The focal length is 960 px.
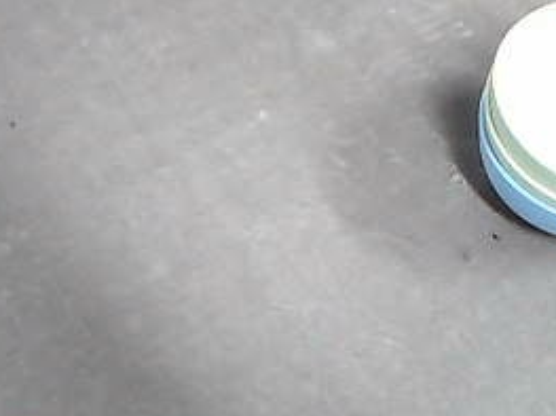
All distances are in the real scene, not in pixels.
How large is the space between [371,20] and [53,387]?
13.20 inches

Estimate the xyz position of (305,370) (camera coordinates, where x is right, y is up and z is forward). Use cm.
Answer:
(1.5, -9.2, 53.8)

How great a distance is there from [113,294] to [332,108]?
193mm

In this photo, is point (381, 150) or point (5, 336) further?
point (381, 150)

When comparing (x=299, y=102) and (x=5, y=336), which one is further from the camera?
(x=299, y=102)

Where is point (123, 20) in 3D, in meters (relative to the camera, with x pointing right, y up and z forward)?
(-0.105, 0.127, 0.678)

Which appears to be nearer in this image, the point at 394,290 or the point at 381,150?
the point at 394,290

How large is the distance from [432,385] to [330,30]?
10.62 inches

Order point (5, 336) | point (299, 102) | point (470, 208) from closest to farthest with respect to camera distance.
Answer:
point (5, 336)
point (470, 208)
point (299, 102)

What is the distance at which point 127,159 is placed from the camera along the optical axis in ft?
2.02

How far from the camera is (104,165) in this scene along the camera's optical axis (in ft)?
2.01

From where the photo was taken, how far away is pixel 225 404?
526mm

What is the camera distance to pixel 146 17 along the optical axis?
0.68m

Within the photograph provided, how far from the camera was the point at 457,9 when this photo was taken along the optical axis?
691 millimetres

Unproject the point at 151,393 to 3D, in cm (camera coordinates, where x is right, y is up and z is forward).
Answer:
(-7.0, -10.3, 52.9)

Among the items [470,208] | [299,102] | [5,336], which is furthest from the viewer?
[299,102]

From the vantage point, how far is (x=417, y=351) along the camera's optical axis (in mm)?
547

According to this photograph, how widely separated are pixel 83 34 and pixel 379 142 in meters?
0.21

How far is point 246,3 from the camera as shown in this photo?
0.69m

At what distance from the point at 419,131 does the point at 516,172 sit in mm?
93

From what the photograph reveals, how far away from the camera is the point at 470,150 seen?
624mm

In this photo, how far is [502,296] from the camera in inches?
22.34

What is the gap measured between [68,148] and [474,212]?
0.26 metres
